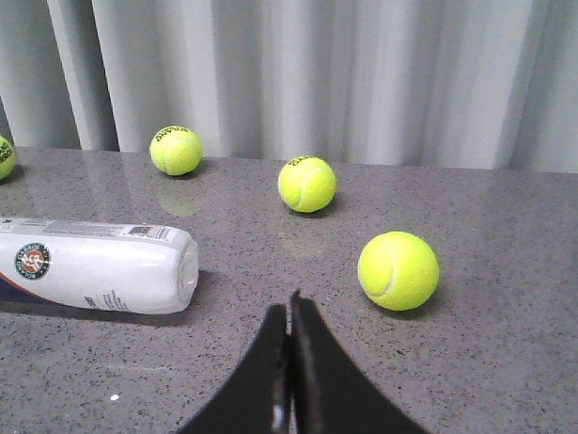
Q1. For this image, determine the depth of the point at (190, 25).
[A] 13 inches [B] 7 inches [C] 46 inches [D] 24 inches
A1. D

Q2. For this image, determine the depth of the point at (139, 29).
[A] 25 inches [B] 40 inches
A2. A

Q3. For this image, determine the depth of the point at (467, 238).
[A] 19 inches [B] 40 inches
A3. A

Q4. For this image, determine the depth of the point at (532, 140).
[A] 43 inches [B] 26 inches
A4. B

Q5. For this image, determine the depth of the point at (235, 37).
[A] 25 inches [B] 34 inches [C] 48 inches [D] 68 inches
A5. A

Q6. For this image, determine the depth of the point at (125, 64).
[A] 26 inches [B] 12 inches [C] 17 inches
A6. A

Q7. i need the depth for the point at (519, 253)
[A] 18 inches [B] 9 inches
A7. A

